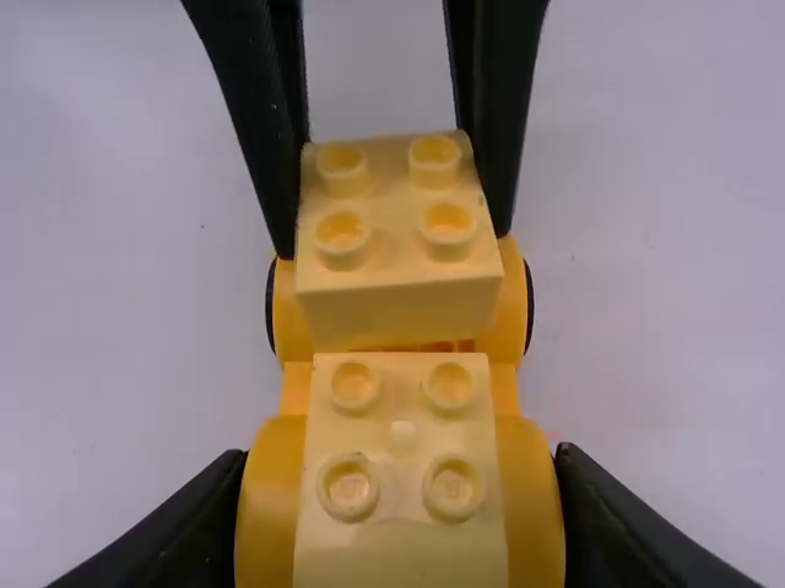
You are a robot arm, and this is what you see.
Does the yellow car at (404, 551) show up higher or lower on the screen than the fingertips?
In the image, the yellow car at (404, 551) appears lower than the fingertips.
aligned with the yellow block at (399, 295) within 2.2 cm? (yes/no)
No.
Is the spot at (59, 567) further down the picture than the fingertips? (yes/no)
Yes.
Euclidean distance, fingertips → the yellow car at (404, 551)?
About 27 mm from the yellow car at (404, 551).
